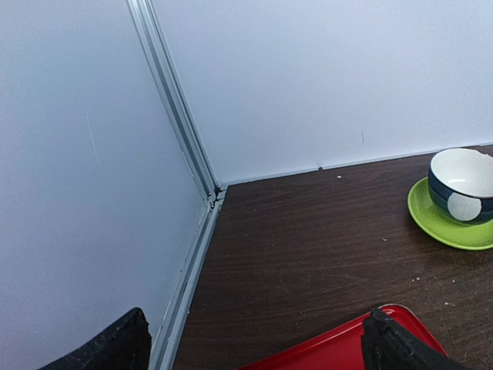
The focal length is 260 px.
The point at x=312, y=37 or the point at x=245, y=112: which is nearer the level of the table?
the point at x=245, y=112
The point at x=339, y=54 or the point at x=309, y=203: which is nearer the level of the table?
the point at x=309, y=203
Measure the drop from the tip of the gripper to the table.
143 mm
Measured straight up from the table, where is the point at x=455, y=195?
62 mm
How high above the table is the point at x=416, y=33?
216 mm
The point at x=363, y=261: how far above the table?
0 mm
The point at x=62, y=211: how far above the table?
165 mm
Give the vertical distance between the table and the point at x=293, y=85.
152 mm
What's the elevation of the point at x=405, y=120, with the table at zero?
58 mm
